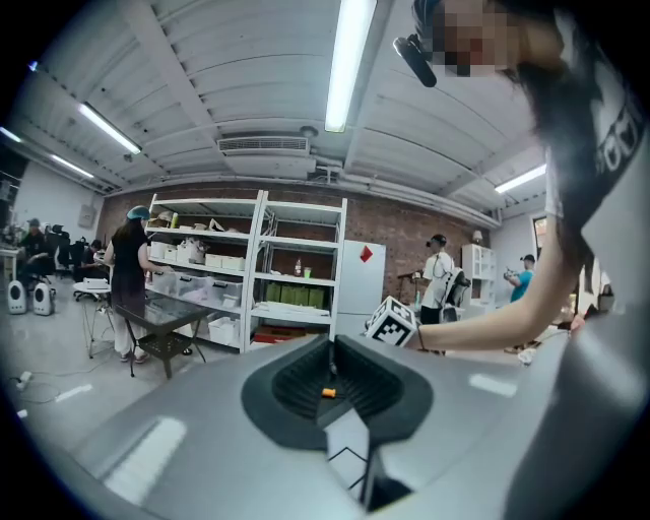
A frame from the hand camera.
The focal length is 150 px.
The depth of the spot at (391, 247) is 2498 millimeters.
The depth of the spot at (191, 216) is 2203 millimeters.
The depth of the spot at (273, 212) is 2040 millimeters.
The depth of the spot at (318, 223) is 2374 millimeters.
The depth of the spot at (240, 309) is 1555 millimeters.
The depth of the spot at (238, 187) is 2362 millimeters.
